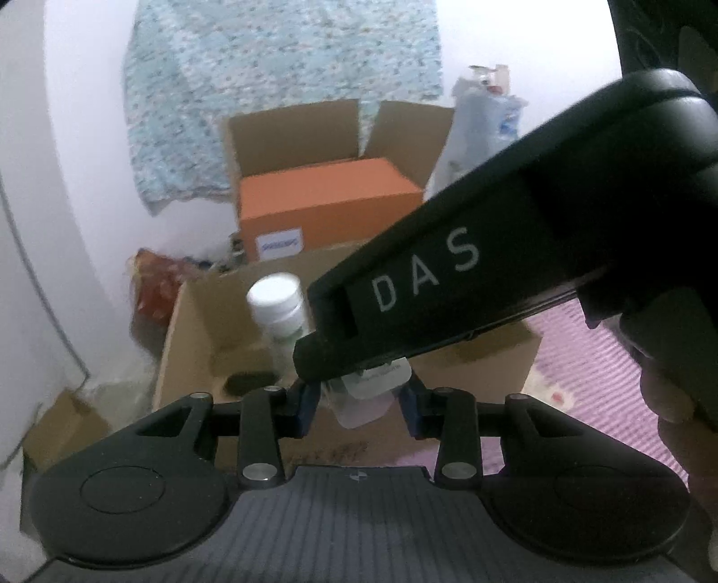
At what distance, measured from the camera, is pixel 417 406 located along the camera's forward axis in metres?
0.10

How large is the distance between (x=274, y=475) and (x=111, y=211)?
1186mm

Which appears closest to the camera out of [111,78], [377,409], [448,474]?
[448,474]

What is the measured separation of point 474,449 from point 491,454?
24.3cm

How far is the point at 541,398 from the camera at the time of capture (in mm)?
311

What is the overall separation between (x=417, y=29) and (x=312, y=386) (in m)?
1.53

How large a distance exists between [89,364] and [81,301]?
0.893ft

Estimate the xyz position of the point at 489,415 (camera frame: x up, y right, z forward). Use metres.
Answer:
(-0.036, 0.038, 0.091)

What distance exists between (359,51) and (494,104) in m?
0.58

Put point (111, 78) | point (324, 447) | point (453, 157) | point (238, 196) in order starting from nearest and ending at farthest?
point (324, 447) < point (238, 196) < point (111, 78) < point (453, 157)

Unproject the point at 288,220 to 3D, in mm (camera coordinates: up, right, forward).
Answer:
(152, -146, 671)

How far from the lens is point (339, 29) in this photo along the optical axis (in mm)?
1029

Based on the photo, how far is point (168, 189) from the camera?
118.2cm

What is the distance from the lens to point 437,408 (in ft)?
0.32

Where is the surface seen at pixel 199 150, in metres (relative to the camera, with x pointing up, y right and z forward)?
(0.571, -0.636, 1.150)

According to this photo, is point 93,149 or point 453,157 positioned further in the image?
point 453,157

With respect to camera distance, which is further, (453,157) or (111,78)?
(453,157)

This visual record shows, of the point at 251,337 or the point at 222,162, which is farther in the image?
the point at 222,162

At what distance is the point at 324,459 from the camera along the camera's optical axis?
233mm

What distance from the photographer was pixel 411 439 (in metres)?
0.25

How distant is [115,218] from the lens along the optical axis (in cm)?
89.6

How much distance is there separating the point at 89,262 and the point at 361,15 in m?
1.31

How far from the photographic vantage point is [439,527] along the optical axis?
0.05 meters
